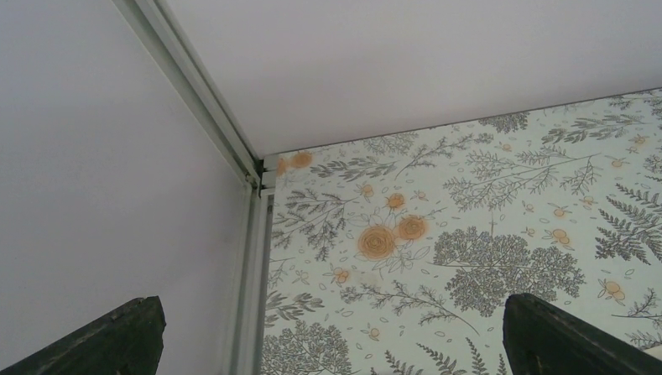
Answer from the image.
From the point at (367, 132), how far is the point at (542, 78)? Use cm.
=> 21cm
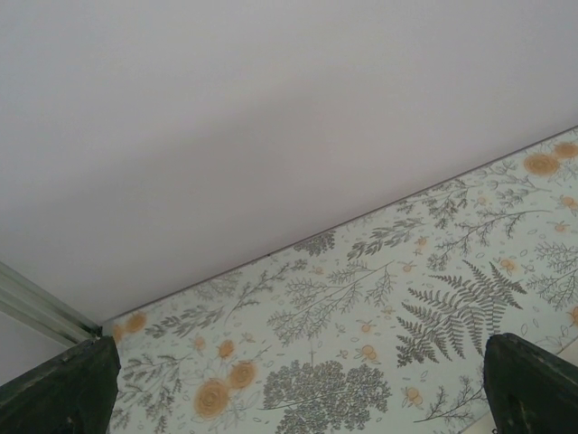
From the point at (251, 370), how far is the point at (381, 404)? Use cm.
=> 14cm
